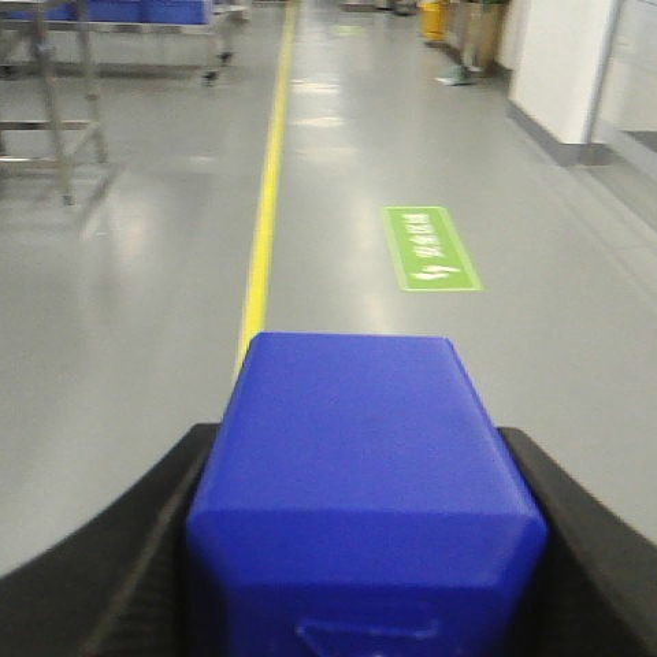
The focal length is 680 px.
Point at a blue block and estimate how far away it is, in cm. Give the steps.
Pixel: (366, 520)
Opposite edges: (196, 494), (530, 494)
Size in pixels = 530 − 196 = 334 px
Actual size ≈ 4.6 cm
Distance = focal length × actual size / size in pixels = 680 × 4.6 / 334 = 9.4 cm
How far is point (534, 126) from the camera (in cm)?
379.2
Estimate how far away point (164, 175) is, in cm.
314.4
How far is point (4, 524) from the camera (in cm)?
134.2
